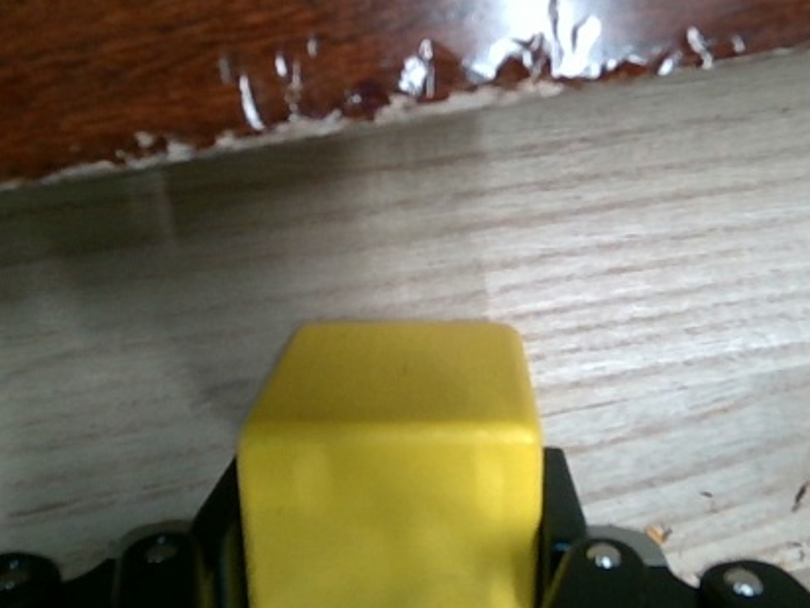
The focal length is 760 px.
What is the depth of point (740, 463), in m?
0.190
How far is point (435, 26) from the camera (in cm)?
8.6
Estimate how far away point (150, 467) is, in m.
0.171
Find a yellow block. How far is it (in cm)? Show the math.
Pixel: (394, 449)
Endpoints: (242, 501), (541, 501)
Span in the image = 541 - 242 = 299 px
Real span ~ 4.8 cm
Depth = focal length * real span / span in the image = 760 * 4.8 / 299 = 12.2 cm
